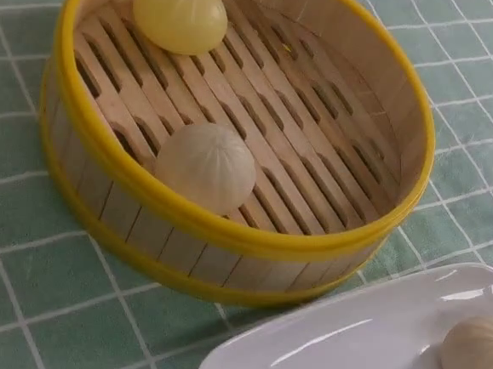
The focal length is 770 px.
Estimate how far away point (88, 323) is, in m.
0.37
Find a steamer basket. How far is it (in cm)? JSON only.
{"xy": [306, 80], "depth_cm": 49.0}
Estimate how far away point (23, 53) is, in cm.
44.3
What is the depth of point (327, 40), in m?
0.52
